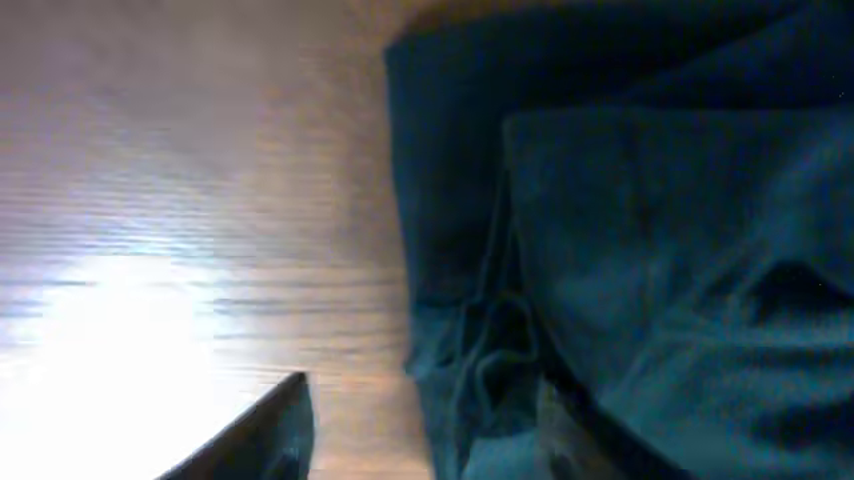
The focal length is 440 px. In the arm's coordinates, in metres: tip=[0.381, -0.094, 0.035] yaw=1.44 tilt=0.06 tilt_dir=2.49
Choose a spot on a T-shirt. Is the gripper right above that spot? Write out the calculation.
T-shirt: at (641, 228)
Going straight down, the gripper lands at: (422, 296)
Offset right in the picture ≈ 0.063 m
Offset up in the picture ≈ 0.023 m
Picture right, in the arm's axes = (cos(yaw), sin(yaw)) = (cos(1.44), sin(1.44)) = (0.130, 0.991)
Picture up, in the arm's axes = (-sin(yaw), cos(yaw)) = (-0.991, 0.130)
Move = offset right · picture right + offset up · picture up = 0.063 · (0.130, 0.991) + 0.023 · (-0.991, 0.130) = (-0.015, 0.065) m
Target = tip + move = (0.381, -0.094) + (-0.015, 0.065) = (0.366, -0.029) m
Distance to move = √((-0.015)² + 0.065²) = 0.067 m
Lined up (within 0.02 m)? 0.067 ≥ 0.02, so no
